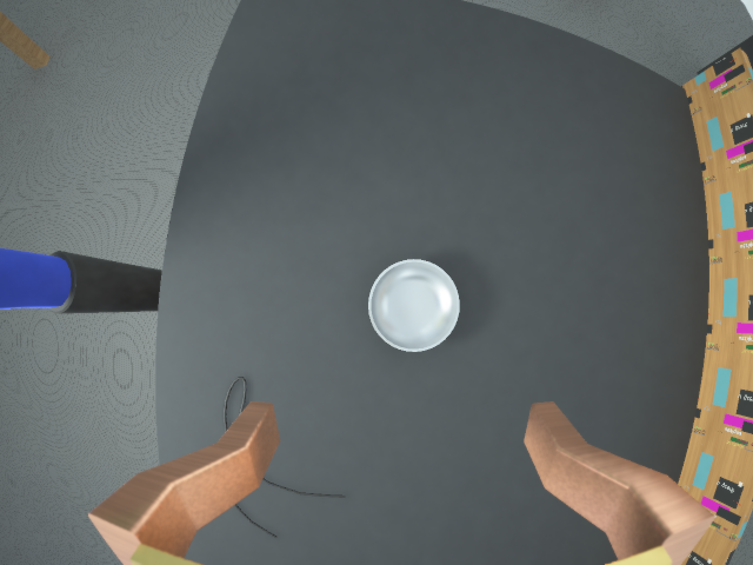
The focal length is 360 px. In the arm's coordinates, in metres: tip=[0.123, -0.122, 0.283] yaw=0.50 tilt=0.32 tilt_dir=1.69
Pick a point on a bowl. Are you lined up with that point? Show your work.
Bowl: pixel (413, 305)
Going straight down, the gripper lands at: (370, 339)
Error right in the picture ≈ 0.050 m
Error up in the picture ≈ 0.040 m
Picture right, in the arm's axes = (cos(yaw), sin(yaw)) = (cos(0.50), sin(0.50)) = (0.878, 0.479)
Picture up, in the arm's axes = (-sin(yaw), cos(yaw)) = (-0.479, 0.878)
Move = error right × picture right + error up × picture up = 0.050 × (0.878, 0.479) + 0.040 × (-0.479, 0.878) = (0.025, 0.059) m
Target = tip + move = (0.123, -0.122) + (0.025, 0.059) = (0.148, -0.063) m
Distance to move = √(0.025² + 0.059²) = 0.064 m
Lined up (within 0.02 m)? 0.064 ≥ 0.02, so no
